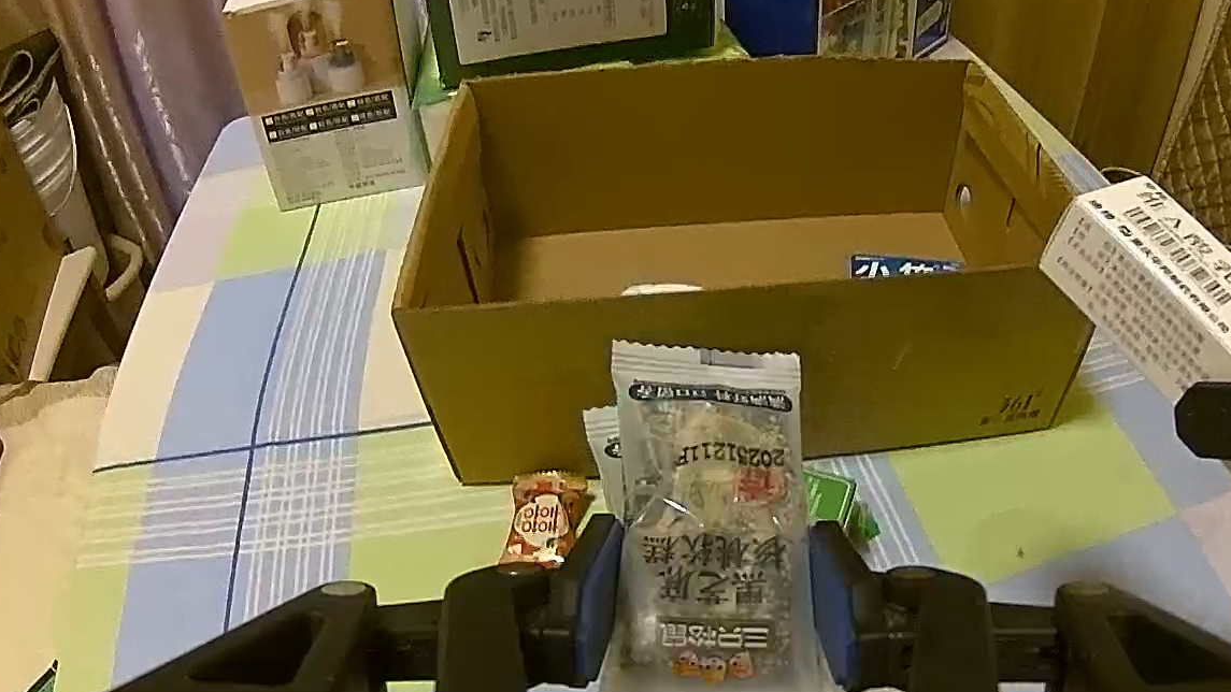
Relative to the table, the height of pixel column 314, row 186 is 2.0 centimeters.
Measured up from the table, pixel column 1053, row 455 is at 0.0 centimeters.
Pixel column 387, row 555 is 0.0 centimeters above the table.
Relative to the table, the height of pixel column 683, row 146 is 7.0 centimeters.
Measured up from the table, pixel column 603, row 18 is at 13.3 centimeters.
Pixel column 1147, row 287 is 22.9 centimeters above the table.
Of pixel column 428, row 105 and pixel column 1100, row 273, pixel column 428, row 105 is lower.
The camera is 35.0 centimeters above the table.
